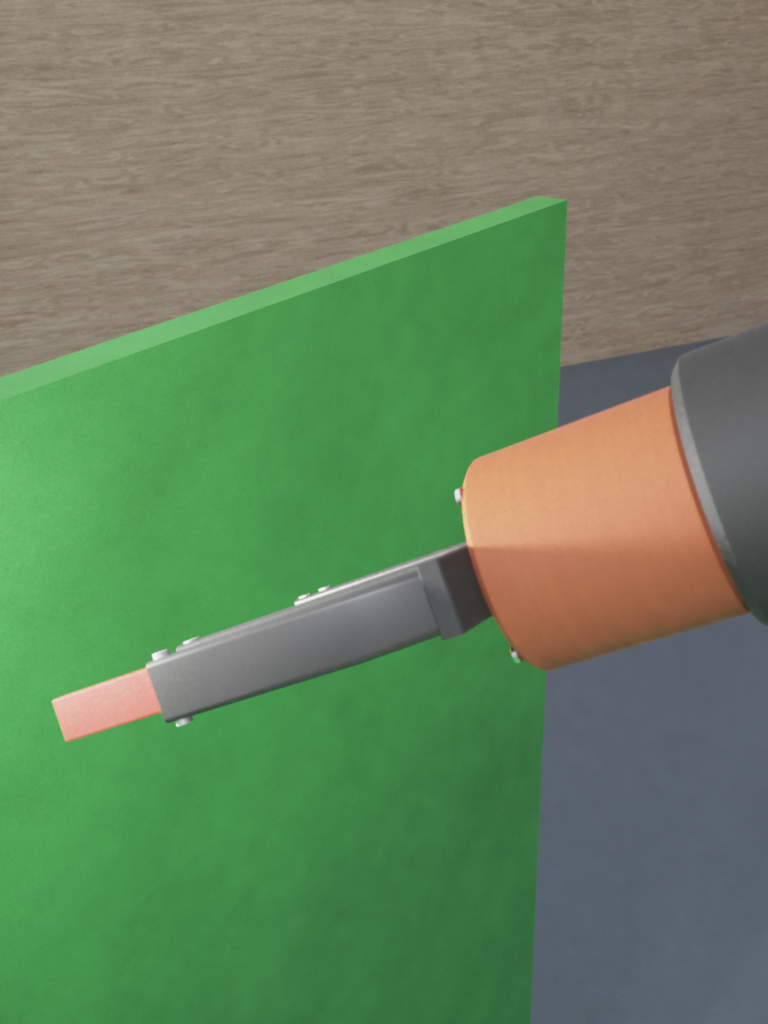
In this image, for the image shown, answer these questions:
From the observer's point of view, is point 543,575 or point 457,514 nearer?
point 543,575

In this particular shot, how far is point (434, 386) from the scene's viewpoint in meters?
0.621

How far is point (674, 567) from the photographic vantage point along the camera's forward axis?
275 mm

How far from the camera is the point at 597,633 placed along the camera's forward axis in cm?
29.1

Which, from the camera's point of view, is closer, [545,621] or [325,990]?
[545,621]

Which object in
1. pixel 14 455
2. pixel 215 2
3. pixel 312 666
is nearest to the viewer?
pixel 312 666

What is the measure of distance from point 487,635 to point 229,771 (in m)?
0.231

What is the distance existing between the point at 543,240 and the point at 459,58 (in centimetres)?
286.6

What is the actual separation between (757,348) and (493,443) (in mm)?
417

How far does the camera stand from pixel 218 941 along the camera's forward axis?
58.9cm

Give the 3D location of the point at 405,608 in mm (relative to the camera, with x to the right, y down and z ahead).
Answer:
(5, 23, 277)

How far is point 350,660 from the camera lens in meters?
0.278

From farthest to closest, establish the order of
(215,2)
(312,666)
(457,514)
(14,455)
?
1. (215,2)
2. (457,514)
3. (14,455)
4. (312,666)

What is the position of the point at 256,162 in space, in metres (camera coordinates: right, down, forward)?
(-0.343, -0.940, 3.188)

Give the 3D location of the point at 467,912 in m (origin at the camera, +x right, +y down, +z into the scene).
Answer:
(0.058, 0.278, 0.822)

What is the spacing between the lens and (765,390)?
0.261 meters

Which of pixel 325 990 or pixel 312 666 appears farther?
pixel 325 990

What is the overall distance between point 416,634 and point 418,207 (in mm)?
3293

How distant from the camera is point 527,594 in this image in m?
0.287

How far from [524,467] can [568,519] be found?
20mm

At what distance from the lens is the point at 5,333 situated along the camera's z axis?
10.134 feet

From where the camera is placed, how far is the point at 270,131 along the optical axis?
3.171 m

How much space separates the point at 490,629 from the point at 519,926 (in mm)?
295
